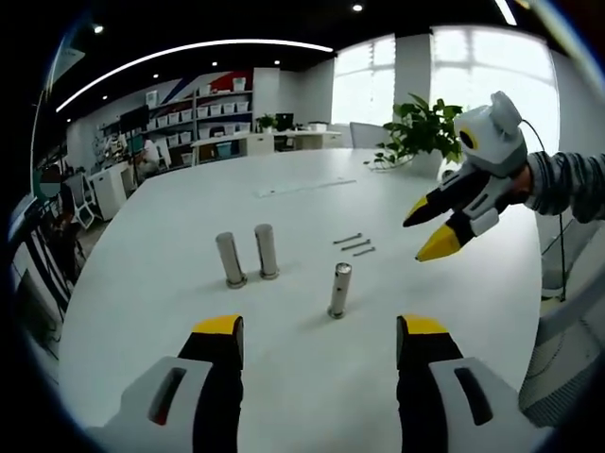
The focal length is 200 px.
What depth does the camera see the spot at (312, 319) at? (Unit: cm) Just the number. 18.5
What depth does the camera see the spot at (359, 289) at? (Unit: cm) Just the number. 22.2
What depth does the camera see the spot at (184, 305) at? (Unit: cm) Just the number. 18.2
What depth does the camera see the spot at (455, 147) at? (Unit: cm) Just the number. 63.0
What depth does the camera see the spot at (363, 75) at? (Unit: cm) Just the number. 280.8
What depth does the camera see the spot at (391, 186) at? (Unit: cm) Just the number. 57.0
